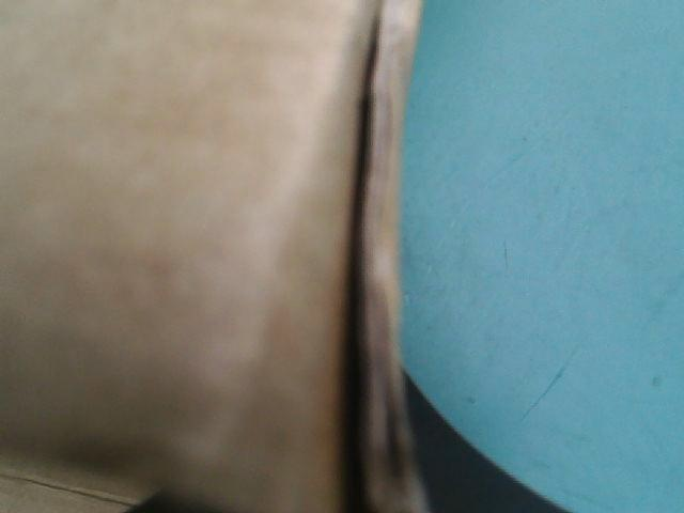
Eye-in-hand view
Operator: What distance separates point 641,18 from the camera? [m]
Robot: 0.250 m.
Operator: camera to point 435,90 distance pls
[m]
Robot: 0.250 m.
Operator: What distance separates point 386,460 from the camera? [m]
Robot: 0.071 m.
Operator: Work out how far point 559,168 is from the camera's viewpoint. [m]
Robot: 0.234 m.
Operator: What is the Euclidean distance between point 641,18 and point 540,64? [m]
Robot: 0.053 m.
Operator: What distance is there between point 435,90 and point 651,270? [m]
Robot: 0.121 m.
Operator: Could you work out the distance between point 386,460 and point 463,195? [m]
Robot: 0.178 m.
